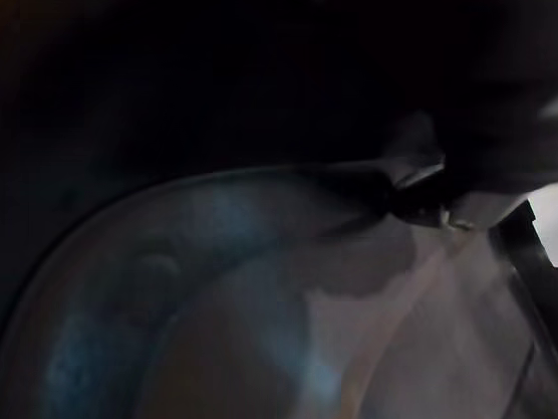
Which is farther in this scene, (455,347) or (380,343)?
(455,347)

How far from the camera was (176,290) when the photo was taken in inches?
2.56

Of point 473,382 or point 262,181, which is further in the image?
point 473,382

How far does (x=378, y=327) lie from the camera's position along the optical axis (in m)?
0.097

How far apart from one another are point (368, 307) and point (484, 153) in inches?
2.30

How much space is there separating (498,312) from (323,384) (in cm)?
12.3

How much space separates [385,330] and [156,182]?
8.4 cm

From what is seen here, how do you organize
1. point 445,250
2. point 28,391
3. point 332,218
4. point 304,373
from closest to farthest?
point 28,391 < point 304,373 < point 332,218 < point 445,250

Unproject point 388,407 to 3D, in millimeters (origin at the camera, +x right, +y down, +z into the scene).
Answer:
(36, 64, 95)

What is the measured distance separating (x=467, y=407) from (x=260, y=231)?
0.117 m

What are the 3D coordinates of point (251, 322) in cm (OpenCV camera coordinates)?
(-0.7, 2.7, 7.1)

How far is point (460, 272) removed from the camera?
0.135 metres

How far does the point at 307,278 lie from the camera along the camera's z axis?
0.086 metres

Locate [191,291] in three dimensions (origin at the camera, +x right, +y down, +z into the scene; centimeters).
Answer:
(-2.0, 1.8, 6.7)

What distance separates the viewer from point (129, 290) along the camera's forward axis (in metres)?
0.060

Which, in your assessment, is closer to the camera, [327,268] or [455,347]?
[327,268]

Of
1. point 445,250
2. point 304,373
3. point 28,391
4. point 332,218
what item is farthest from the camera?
point 445,250

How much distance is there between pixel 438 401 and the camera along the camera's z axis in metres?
0.111

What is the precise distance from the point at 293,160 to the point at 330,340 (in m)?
0.052

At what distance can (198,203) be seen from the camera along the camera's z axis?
2.70 inches

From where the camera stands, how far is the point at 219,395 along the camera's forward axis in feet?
0.204

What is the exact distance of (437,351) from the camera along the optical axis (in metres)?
0.118
